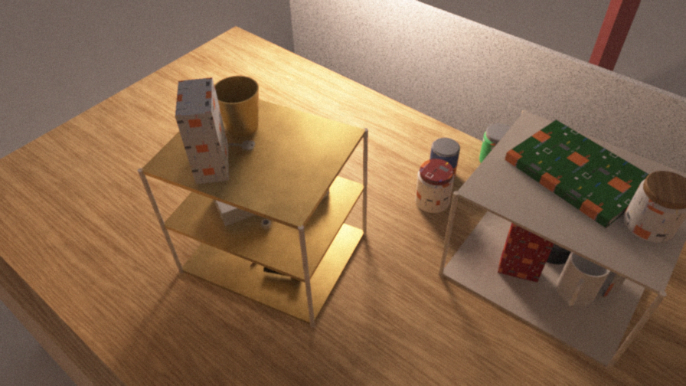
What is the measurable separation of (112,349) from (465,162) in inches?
39.39

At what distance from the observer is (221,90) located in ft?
3.597

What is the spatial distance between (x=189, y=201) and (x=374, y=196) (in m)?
0.483

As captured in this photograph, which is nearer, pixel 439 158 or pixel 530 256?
pixel 530 256

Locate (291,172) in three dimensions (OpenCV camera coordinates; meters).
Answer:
(-0.098, -0.038, 1.041)

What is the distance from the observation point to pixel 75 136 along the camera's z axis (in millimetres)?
1644

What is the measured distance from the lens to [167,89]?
1794 millimetres

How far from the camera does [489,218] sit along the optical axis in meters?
1.383

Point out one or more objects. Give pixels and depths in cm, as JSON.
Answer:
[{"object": "mug", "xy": [579, 282], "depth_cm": 113.6}, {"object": "cup", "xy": [240, 112], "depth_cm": 105.8}, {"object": "box", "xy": [524, 254], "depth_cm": 119.8}]

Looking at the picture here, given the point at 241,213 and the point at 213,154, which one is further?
the point at 241,213

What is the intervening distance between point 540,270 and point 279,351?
59.9 centimetres

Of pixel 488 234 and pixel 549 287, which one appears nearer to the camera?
pixel 549 287

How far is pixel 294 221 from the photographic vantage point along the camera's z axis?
0.958m

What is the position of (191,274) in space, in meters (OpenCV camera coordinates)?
(-0.354, 0.191, 1.287)

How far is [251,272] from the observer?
1.283m

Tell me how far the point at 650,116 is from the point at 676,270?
484 millimetres

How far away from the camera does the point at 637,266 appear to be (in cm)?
95.2

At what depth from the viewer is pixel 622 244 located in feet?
3.227
